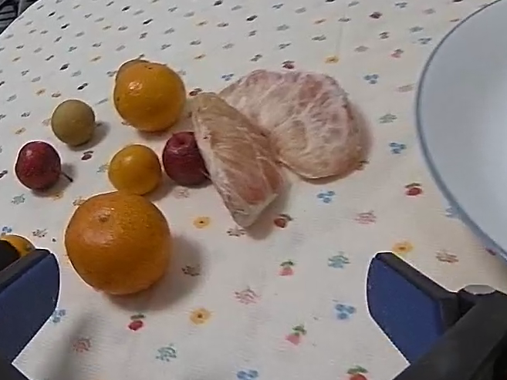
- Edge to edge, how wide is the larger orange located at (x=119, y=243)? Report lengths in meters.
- approx. 0.042 meters
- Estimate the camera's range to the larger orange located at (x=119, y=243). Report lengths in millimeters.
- approx. 211 millimeters
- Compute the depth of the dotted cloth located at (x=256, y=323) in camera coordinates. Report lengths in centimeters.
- approx. 20.1 centimeters
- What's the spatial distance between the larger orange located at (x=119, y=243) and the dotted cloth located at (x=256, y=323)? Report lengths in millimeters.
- approx. 59 millimeters
